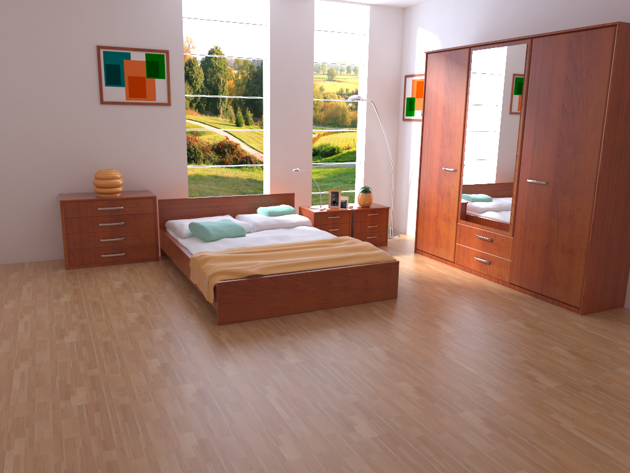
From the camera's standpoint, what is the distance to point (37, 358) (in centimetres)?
309

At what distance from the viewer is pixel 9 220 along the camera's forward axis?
16.1 ft

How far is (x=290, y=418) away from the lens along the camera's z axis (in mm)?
2519

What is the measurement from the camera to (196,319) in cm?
371

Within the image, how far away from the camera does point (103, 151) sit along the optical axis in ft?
16.9

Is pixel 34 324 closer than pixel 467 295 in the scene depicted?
Yes

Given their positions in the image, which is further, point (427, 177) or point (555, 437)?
point (427, 177)

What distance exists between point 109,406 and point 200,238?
2.23 m

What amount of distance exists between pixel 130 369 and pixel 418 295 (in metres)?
2.27

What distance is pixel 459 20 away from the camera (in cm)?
547

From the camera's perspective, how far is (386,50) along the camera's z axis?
6260 mm

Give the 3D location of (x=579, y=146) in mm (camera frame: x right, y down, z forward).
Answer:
(1860, -629, 3831)

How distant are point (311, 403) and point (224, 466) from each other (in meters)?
0.61

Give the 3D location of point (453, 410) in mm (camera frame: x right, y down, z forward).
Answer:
(662, 833, 2614)

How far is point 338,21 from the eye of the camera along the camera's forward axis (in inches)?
308

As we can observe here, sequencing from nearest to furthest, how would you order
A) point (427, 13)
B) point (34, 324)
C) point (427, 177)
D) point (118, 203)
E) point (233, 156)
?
point (34, 324) → point (118, 203) → point (427, 177) → point (427, 13) → point (233, 156)

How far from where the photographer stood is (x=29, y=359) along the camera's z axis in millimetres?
3073

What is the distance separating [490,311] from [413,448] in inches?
74.4

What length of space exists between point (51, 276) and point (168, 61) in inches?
89.0

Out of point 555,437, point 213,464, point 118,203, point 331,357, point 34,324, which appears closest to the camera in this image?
point 213,464

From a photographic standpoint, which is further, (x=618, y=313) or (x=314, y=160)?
(x=314, y=160)

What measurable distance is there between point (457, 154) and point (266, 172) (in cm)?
212

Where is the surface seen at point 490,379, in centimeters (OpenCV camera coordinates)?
(94, 77, 294)
